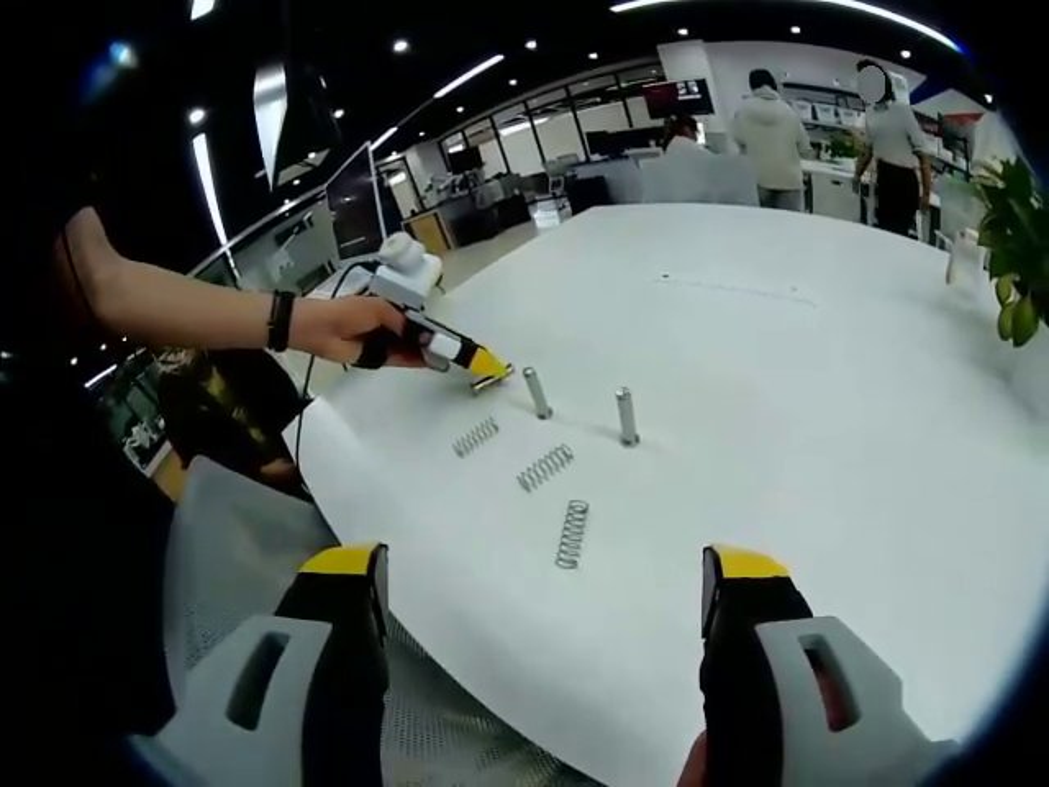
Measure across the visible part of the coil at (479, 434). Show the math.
True span ≈ 5.3 cm
Endpoints: (456, 451), (496, 423)
Apparent span = √((496 - 456)² + (451 - 423)²) = 49 px
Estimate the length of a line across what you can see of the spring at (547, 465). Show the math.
True span ≈ 5.3 cm
Endpoints: (522, 484), (570, 450)
Apparent span = √((570 - 522)² + (484 - 450)²) = 59 px
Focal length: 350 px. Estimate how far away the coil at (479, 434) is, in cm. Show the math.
Depth = focal length × true span / apparent span = 350 × 5.3 / 49 = 37.9 cm
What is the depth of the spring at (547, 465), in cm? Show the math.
Depth = focal length × true span / apparent span = 350 × 5.3 / 59 = 31.4 cm
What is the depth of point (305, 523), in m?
0.318
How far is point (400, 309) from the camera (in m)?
0.333
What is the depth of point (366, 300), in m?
0.315
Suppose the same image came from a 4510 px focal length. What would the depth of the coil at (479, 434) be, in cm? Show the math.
Depth = focal length × true span / apparent span = 4510 × 5.3 / 49 = 487.8 cm
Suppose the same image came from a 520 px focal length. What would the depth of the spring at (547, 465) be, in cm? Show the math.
Depth = focal length × true span / apparent span = 520 × 5.3 / 59 = 46.7 cm
